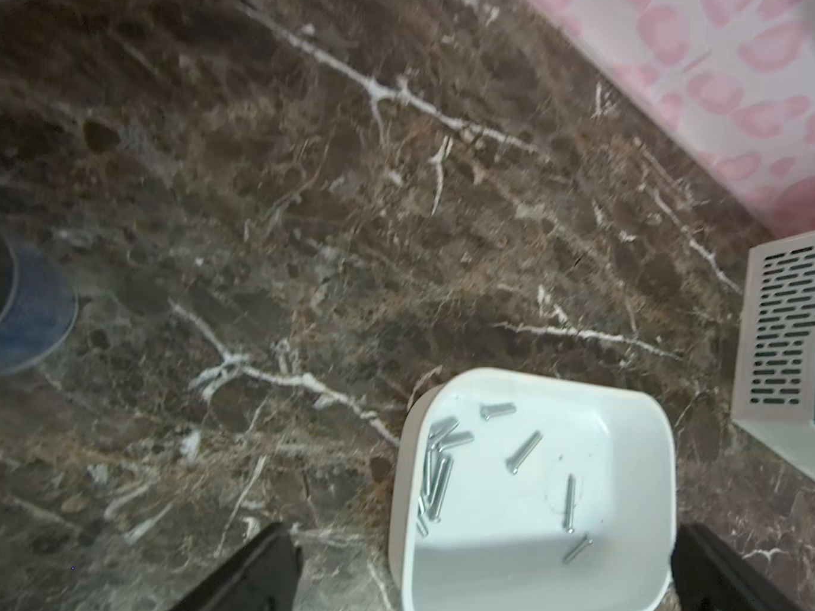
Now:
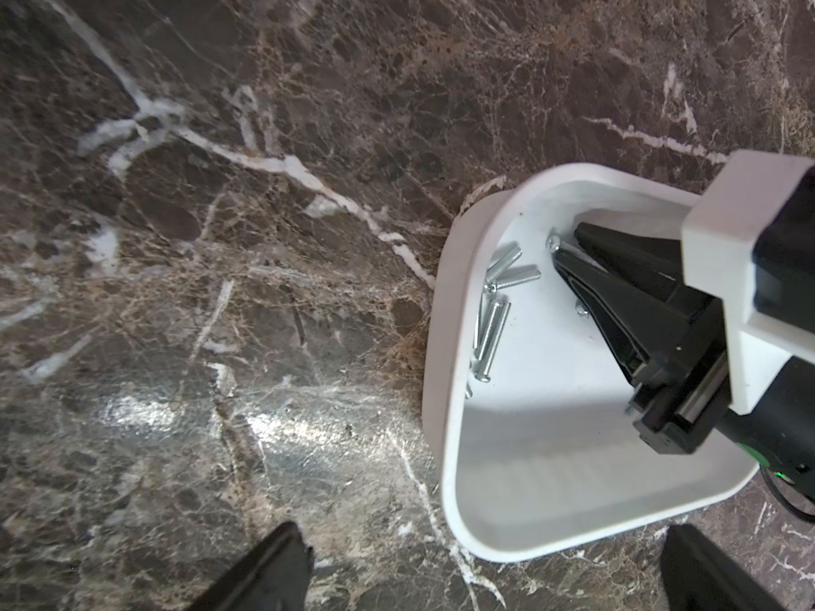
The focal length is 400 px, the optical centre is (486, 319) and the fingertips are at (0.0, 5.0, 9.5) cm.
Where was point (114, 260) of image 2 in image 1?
[195, 451]
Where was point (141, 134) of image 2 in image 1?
[223, 374]
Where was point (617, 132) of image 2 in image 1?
[512, 329]
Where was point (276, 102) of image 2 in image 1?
[300, 344]
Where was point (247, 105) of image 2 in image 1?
[283, 349]
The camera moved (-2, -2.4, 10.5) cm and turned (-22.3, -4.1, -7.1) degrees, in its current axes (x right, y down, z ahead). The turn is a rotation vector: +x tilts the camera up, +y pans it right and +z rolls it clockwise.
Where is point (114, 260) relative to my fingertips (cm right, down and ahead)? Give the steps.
In image 1: (195, 451)
Lens distortion: small
Corrected for the turn = (195, 451) rotated by (22.3, 4.1, 7.1) degrees = (241, 257)
Shift in x = 241 - 114 = 127 px
Pixels from centre = 241 - 486 = -245 px
Depth = (focal length * move right - pixels from centre * move ahead) / shift = (400 * (-2) - (-245) * 10.5) / 127 = (-800 - (-2572.5)) / 127 = 1772.5 / 127 = 14.0 cm
Right of the camera ~ -13.0 cm
Down from the camera ~ -1.9 cm
Offset = (right, down, depth) - fingertips = (-13.0, -1.9, 14.0) - (0.0, 5.0, 9.5) = (-13.0, -6.9, 4.5) cm
If I closed now, would that point be between the fingertips? no
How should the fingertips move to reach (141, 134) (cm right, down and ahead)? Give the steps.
In image 1: (223, 374)
Lens distortion: small
Corrected for the turn = (223, 374) rotated by (22.3, 4.1, 7.1) degrees = (258, 185)
Shift in x = 258 - 141 = 117 px
Pixels from centre = 258 - 486 = -228 px
Depth = (focal length * move right - pixels from centre * move ahead) / shift = (400 * (-2) - (-228) * 10.5) / 117 = (-800 - (-2394)) / 117 = 1594 / 117 = 13.6 cm
Right of the camera ~ -11.8 cm
Down from the camera ~ -5.9 cm
Offset = (right, down, depth) - fingertips = (-11.8, -5.9, 13.6) - (0.0, 5.0, 9.5) = (-11.8, -10.9, 4.1) cm
If I closed now, would that point be between the fingertips? no
